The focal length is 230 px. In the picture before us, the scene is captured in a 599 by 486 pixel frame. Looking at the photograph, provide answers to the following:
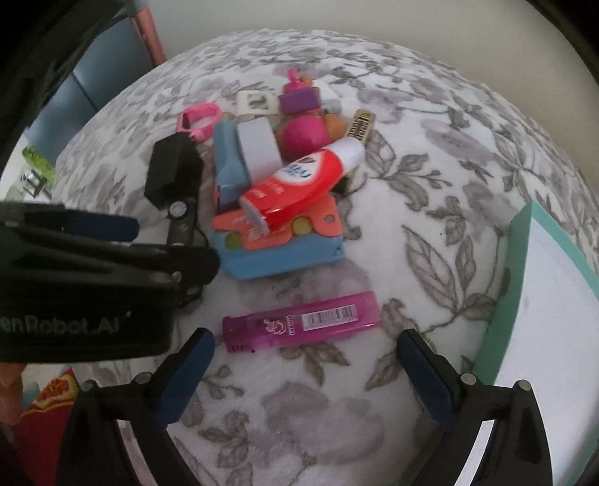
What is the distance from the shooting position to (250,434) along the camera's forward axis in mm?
98

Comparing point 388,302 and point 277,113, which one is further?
point 277,113

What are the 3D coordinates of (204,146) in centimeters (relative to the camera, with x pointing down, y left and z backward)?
(-10.7, 9.1, -17.7)

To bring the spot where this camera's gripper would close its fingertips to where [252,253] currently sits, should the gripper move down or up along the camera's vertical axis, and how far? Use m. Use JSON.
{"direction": "up", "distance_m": 0.042}

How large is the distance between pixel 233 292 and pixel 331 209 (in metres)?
0.071

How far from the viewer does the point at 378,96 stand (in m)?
0.188

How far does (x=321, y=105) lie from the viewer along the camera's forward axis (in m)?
0.158

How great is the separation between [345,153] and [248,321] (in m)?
0.101

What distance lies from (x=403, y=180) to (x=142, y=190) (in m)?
0.223

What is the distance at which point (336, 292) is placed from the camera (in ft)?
0.404

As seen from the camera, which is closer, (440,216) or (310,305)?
(310,305)

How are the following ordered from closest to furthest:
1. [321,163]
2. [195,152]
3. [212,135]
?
[321,163] < [195,152] < [212,135]

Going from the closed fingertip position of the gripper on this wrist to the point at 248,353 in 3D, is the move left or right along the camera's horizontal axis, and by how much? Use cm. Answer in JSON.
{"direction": "left", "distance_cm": 3.1}

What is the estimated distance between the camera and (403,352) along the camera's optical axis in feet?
0.331

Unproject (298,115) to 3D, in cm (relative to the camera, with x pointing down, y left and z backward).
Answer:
(-9.7, 0.3, -12.8)

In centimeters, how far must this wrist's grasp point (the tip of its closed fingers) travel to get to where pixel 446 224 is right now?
11.3

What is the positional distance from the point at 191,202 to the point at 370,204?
111mm

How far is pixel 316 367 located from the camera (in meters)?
0.110

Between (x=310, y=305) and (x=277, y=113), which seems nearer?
(x=310, y=305)

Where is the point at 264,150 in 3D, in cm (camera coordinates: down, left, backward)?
(-6.1, 2.1, -11.2)

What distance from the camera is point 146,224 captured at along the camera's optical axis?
15.2 cm

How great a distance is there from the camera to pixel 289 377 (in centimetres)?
10.9

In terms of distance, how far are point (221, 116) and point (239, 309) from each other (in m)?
0.184

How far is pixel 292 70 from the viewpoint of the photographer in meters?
0.120

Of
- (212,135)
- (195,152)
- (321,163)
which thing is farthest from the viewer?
(212,135)

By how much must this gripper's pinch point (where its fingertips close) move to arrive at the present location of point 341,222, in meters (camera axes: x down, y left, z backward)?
(-0.061, -0.022, -0.009)

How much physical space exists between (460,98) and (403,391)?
1.114 ft
